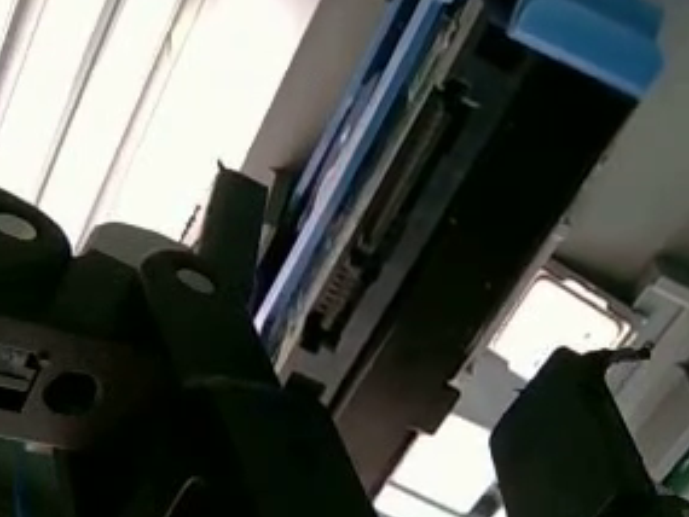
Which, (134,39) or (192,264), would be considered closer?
(192,264)

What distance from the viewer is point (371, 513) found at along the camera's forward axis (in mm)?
83

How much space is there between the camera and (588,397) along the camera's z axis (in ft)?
0.472

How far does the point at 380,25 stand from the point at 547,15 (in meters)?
0.154

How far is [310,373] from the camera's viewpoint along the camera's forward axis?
134 millimetres

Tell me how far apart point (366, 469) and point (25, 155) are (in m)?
0.185

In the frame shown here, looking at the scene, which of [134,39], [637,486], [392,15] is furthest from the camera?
[134,39]

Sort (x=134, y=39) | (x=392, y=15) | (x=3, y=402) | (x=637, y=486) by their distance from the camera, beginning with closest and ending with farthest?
1. (x=3, y=402)
2. (x=637, y=486)
3. (x=392, y=15)
4. (x=134, y=39)

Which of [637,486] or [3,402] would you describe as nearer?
[3,402]

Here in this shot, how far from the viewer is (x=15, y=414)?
0.104m

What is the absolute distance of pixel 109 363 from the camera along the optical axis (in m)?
0.104

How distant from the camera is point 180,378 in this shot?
9.4 centimetres

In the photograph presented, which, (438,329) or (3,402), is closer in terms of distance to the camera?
(3,402)

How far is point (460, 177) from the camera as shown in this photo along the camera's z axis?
0.395 feet

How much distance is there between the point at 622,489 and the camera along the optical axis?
0.123 meters

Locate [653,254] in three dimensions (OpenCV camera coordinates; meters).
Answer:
(0.089, -0.001, 0.280)

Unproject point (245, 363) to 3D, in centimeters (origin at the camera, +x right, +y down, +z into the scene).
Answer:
(-1.1, 1.1, 10.2)

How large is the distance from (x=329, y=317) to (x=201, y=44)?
0.157 m

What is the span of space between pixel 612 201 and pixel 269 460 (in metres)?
0.210

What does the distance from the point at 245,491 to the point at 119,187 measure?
0.721ft

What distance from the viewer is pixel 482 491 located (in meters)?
0.324

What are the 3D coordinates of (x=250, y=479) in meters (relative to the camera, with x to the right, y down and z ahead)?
(-0.008, 0.019, 0.080)

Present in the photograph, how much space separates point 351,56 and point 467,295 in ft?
0.489
